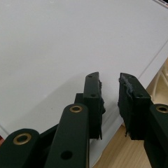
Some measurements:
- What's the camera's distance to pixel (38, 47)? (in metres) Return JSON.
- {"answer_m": 0.114}
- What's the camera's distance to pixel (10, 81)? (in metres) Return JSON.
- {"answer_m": 0.096}
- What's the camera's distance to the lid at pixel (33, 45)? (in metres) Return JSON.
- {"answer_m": 0.114}
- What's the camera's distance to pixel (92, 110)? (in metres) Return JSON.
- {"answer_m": 0.073}
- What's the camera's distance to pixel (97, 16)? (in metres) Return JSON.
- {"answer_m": 0.156}
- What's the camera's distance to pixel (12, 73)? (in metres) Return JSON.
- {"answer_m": 0.099}
